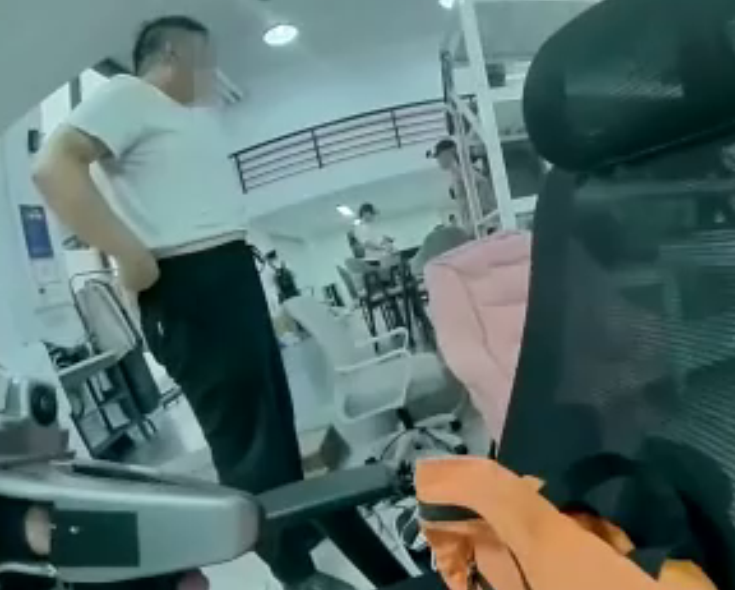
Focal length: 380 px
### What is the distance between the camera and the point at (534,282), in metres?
0.448 metres.

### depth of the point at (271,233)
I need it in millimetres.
8559 millimetres.

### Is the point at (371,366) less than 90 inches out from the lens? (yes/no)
Yes.

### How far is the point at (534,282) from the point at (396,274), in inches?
111.1 inches.

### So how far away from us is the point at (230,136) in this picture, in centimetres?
812.2 centimetres.

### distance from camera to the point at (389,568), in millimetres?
499 millimetres.

